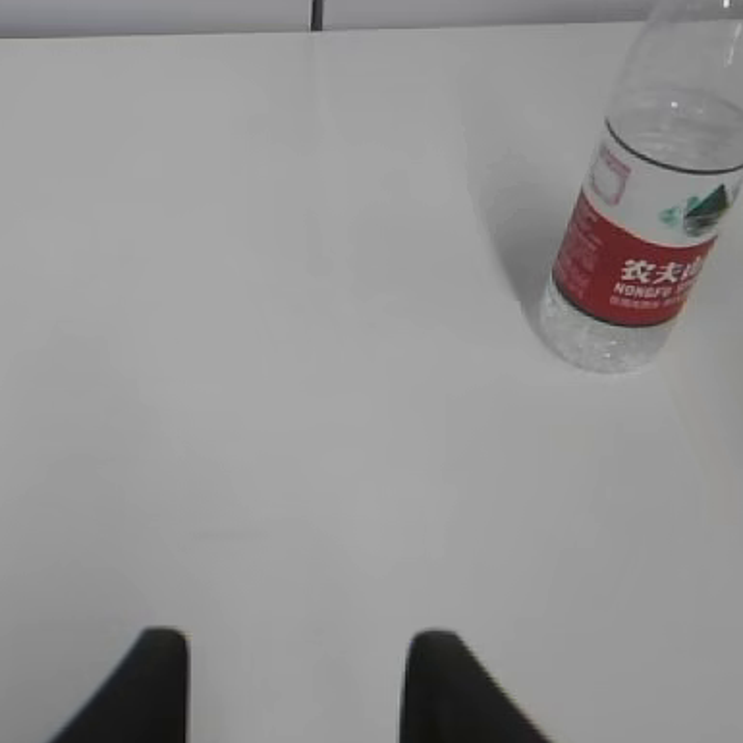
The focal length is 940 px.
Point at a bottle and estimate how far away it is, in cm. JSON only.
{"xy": [707, 68], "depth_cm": 32.8}
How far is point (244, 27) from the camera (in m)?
0.656
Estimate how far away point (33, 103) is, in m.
0.573
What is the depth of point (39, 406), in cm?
41.4
